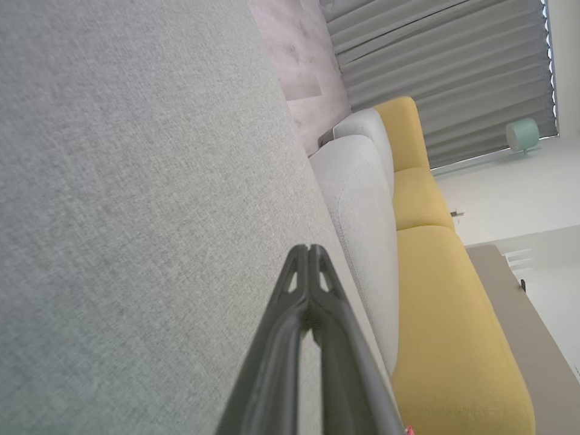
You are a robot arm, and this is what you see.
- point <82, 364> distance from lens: 106 mm
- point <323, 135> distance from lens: 1896 mm
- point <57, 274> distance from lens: 106 mm
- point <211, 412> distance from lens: 146 mm
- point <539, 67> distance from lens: 2735 mm
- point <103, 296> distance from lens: 117 mm
